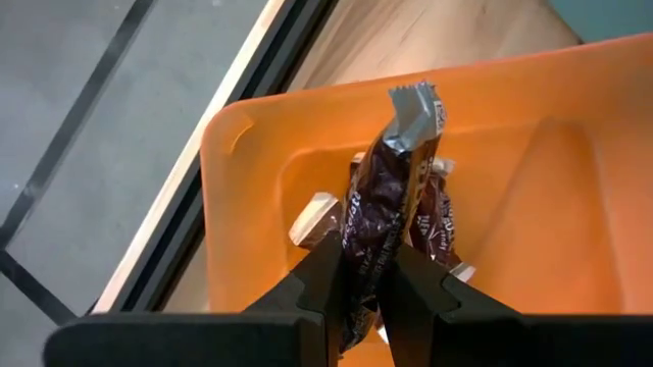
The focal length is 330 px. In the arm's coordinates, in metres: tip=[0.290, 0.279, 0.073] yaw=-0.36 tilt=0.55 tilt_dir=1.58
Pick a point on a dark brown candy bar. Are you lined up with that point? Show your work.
Dark brown candy bar: pixel (383, 199)
Spot straight below the gripper: (359, 244)
Offset right in the picture ≈ 0.011 m
Offset up in the picture ≈ 0.011 m
Picture right, in the arm's axes = (cos(yaw), sin(yaw)) = (cos(-0.36), sin(-0.36)) = (0.936, -0.352)
Picture up, in the arm's axes = (-sin(yaw), cos(yaw)) = (0.352, 0.936)
Move = offset right * picture right + offset up * picture up = 0.011 * (0.936, -0.352) + 0.011 * (0.352, 0.936) = (0.014, 0.006) m
Target = tip + move = (0.290, 0.279) + (0.014, 0.006) = (0.304, 0.285) m
Distance to move = sqrt(0.014^2 + 0.006^2) = 0.015 m
Lined up (within 0.02 m)? 0.015 < 0.02, so yes
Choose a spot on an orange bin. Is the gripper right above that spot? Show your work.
Orange bin: pixel (256, 153)
Spot straight below the gripper: (359, 244)
Offset right in the picture ≈ -0.057 m
Offset up in the picture ≈ 0.046 m
Picture right, in the arm's axes = (cos(yaw), sin(yaw)) = (cos(-0.36), sin(-0.36)) = (0.936, -0.352)
Picture up, in the arm's axes = (-sin(yaw), cos(yaw)) = (0.352, 0.936)
Move = offset right * picture right + offset up * picture up = -0.057 * (0.936, -0.352) + 0.046 * (0.352, 0.936) = (-0.037, 0.063) m
Target = tip + move = (0.290, 0.279) + (-0.037, 0.063) = (0.253, 0.342) m
Distance to move = sqrt((-0.037)^2 + 0.063^2) = 0.073 m
Lined up (within 0.02 m)? 0.073 >= 0.02, so no
